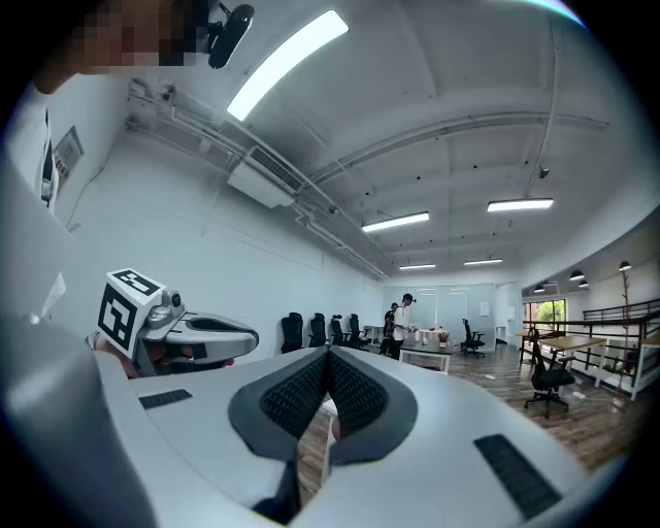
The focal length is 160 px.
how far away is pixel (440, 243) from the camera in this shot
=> 4.44 meters
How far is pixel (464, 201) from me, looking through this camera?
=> 2.57 meters
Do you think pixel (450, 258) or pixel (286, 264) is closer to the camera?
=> Pixel (286, 264)
